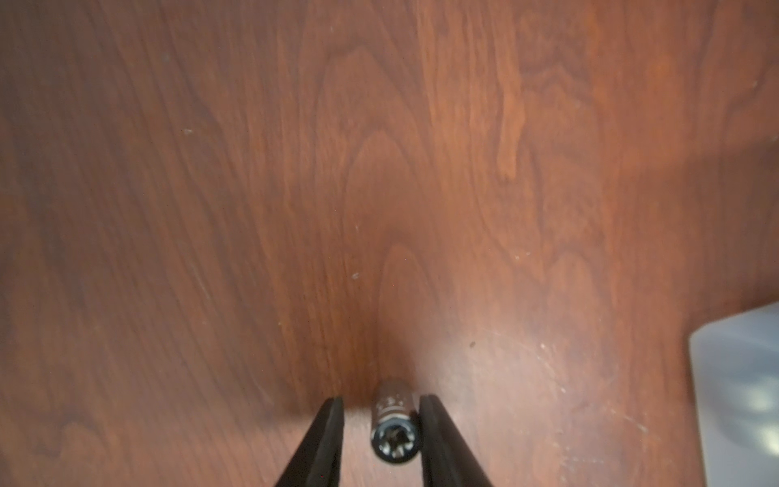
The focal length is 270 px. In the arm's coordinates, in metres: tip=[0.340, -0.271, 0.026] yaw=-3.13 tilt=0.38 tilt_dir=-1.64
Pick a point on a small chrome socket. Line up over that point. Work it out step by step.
Small chrome socket: pixel (397, 434)
Spot straight below the gripper: (384, 404)
Offset right in the image ≈ 0.003 m
Offset up in the image ≈ -0.003 m
Image right, in the arm's axes = (cos(yaw), sin(yaw)) = (cos(-3.13), sin(-3.13)) = (-1.000, -0.012)
Image up, in the arm's axes = (-sin(yaw), cos(yaw)) = (0.012, -1.000)
Move = offset right * image right + offset up * image up = 0.003 * (-1.000, -0.012) + (-0.003) * (0.012, -1.000) = (-0.003, 0.003) m
Goal = tip + move = (0.340, -0.271) + (-0.003, 0.003) = (0.337, -0.268) m
Length of the move = sqrt((-0.003)^2 + 0.003^2) = 0.004 m
Lined up before the move (within 0.02 m)? 0.004 < 0.02, so yes
